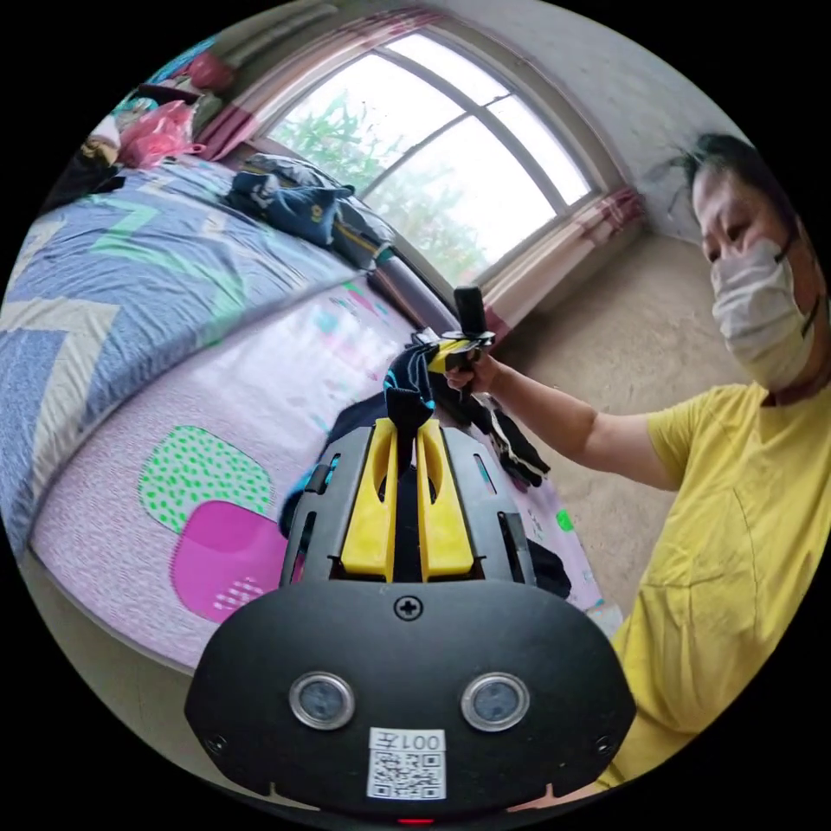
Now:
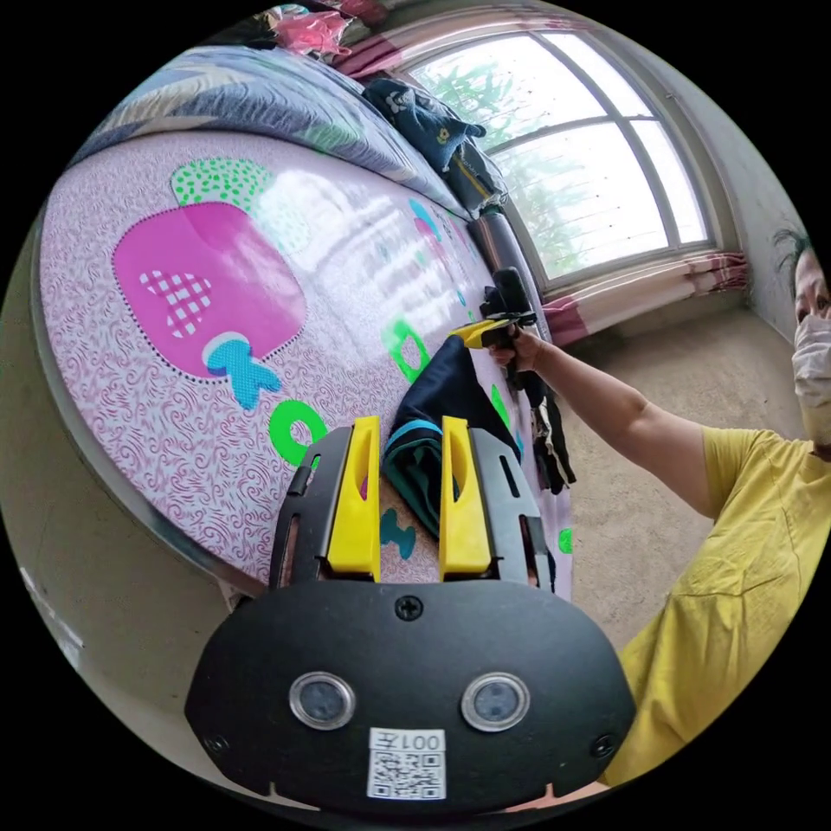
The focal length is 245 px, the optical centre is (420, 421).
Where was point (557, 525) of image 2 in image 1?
[550, 510]
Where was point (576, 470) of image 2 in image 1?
[547, 460]
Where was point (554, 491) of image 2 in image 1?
[535, 485]
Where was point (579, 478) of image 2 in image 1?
[552, 465]
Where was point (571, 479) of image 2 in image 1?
[545, 470]
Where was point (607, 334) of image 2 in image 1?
[528, 319]
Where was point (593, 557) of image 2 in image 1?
[592, 525]
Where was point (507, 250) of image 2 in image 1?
[411, 290]
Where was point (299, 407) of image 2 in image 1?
hidden
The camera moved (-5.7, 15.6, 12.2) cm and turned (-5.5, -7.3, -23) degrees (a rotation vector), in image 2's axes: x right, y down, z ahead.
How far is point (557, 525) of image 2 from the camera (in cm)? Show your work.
Same point in image 1: (550, 510)
Lens distortion: too large to triangulate
Depth by eye ≈ 121.9 cm
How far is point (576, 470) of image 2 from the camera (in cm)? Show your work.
Same point in image 1: (547, 460)
Lens distortion: too large to triangulate
Depth by eye ≈ 139.2 cm
